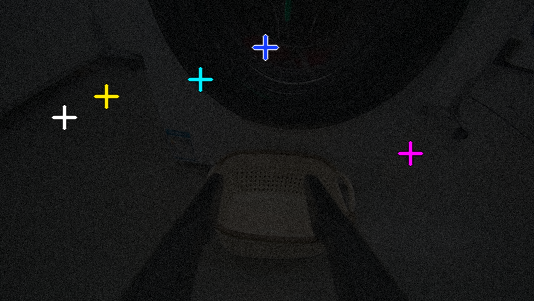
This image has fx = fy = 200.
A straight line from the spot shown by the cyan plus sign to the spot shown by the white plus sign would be 74.9 centimetres long.
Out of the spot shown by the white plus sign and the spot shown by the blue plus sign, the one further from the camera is the spot shown by the white plus sign.
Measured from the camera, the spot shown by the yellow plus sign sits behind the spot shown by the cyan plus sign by 49.6 centimetres.
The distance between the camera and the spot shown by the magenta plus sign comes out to 83.7 centimetres.
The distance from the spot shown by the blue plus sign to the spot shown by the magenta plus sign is 75.6 centimetres.
